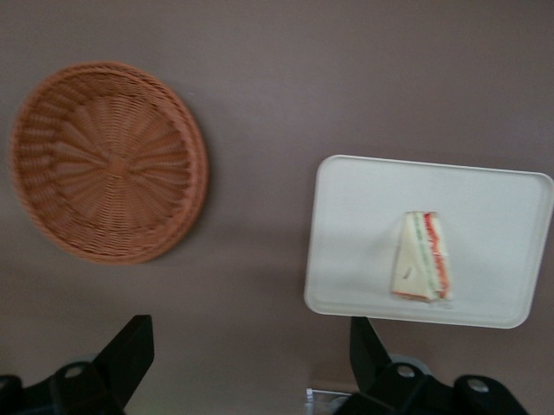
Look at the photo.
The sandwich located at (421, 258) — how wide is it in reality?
3.3 inches
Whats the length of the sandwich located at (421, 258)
6.0 inches
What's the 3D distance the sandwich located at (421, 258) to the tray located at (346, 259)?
4.9 inches
